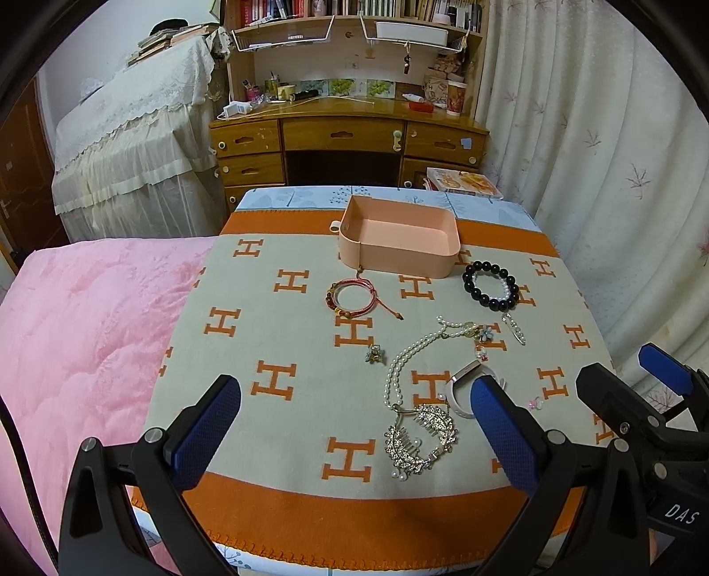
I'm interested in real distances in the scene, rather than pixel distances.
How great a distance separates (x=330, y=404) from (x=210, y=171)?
131.4 centimetres

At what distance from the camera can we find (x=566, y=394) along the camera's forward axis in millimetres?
262

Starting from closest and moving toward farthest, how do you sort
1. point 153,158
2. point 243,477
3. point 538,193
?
point 243,477, point 538,193, point 153,158

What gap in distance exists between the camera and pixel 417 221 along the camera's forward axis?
1.498 feet

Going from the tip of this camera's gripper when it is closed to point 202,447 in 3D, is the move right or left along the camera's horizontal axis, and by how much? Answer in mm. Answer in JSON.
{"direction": "left", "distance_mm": 51}

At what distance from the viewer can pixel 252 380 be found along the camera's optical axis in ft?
0.927

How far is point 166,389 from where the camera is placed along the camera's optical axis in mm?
265

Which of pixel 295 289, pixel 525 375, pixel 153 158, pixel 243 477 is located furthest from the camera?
pixel 153 158

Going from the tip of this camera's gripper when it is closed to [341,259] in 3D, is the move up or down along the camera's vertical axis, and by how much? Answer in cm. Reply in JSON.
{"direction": "up", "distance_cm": 9.5}

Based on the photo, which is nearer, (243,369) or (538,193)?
(243,369)

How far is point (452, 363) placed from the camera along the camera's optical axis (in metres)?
0.298

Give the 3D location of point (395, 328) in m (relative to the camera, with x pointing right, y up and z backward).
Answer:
(0.052, -0.034, -0.330)

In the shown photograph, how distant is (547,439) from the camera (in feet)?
0.200

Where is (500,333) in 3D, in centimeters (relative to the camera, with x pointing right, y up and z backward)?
(19.6, -4.4, -32.5)

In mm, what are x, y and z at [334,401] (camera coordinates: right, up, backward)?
(-19, -105, -272)

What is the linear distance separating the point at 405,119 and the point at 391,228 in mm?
713

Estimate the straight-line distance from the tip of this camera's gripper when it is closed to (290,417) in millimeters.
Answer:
167

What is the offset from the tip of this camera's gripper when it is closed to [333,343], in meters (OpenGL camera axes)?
(-0.023, -0.015, -0.185)

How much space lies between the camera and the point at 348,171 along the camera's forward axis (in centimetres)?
136.4

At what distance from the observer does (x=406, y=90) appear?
1143 millimetres

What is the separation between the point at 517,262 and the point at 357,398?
36.4 centimetres

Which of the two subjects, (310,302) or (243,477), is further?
(310,302)

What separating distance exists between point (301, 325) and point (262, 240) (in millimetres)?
192

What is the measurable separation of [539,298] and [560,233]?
1.278 ft

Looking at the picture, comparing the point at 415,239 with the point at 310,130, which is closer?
the point at 415,239

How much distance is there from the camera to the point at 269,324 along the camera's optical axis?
0.331 m

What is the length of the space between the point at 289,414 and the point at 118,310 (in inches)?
22.59
